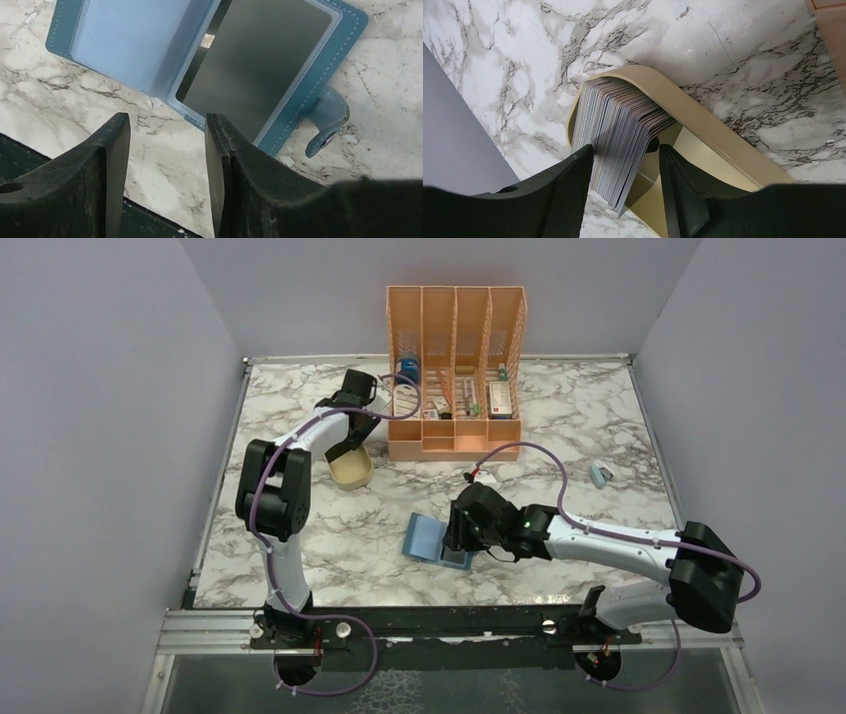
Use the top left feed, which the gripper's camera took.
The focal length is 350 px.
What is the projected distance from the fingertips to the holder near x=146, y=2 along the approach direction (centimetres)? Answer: 7.4
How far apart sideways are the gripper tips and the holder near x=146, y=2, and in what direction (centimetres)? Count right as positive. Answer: -1.3
